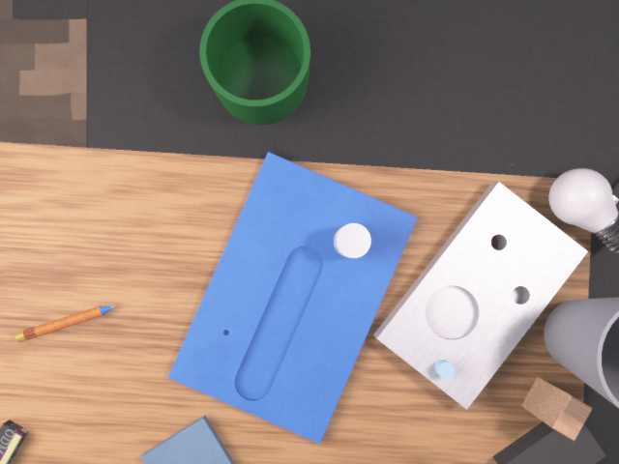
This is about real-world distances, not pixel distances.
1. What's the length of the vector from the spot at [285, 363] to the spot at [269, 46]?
28.3 centimetres
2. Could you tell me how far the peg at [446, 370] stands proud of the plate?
1.2 centimetres
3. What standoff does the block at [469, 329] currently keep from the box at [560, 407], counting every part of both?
4.0 centimetres
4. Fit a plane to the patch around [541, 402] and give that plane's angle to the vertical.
0°
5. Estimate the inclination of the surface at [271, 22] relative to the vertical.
1°
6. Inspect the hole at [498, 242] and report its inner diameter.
1.4 centimetres
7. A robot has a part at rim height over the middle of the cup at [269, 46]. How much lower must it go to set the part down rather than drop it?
6.3 centimetres
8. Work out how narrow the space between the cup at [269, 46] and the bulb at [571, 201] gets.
22.9 centimetres
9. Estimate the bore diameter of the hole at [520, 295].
1.6 centimetres
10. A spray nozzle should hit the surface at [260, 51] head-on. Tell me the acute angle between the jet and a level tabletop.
90°
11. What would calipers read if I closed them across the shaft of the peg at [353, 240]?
2.8 centimetres
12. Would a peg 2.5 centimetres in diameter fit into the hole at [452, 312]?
Yes
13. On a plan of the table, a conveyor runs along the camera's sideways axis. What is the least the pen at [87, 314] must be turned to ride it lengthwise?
18°
